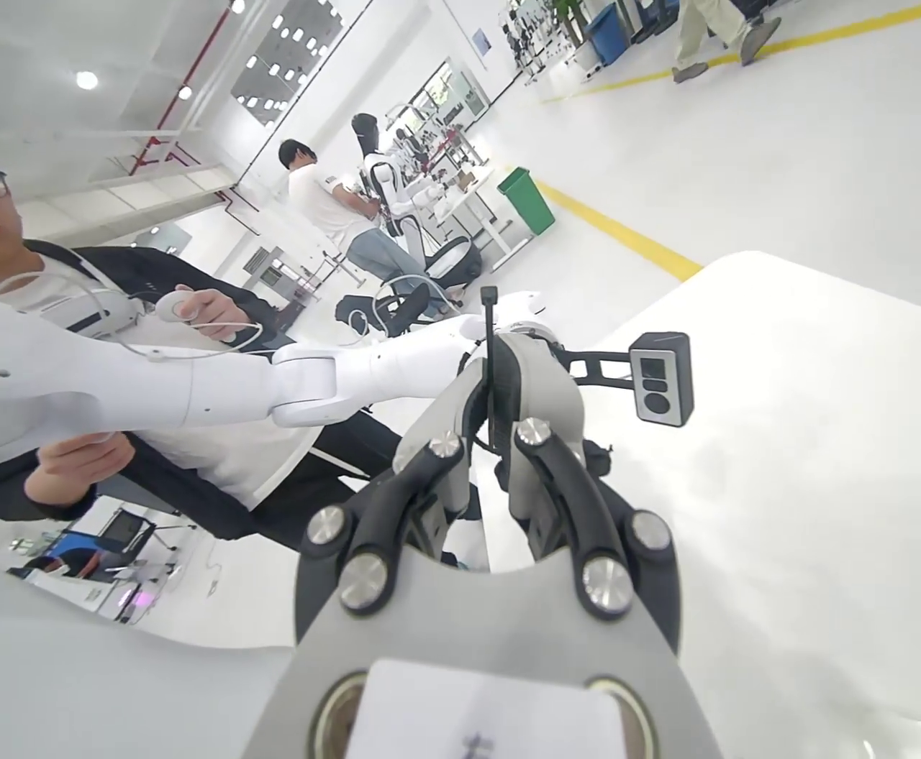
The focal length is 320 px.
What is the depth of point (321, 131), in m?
5.778
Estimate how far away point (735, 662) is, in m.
0.276
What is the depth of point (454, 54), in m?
5.800
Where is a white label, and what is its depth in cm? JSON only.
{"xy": [490, 709], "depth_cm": 4.7}
